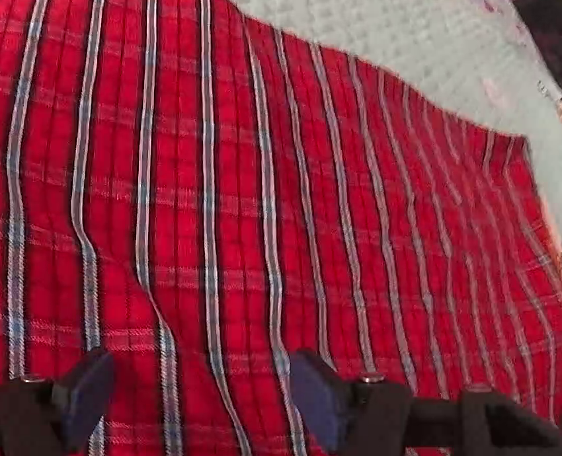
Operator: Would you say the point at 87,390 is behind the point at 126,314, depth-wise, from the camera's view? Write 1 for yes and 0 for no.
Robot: 0
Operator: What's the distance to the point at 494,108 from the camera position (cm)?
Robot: 52.6cm
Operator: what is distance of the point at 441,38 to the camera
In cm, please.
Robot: 52.4cm
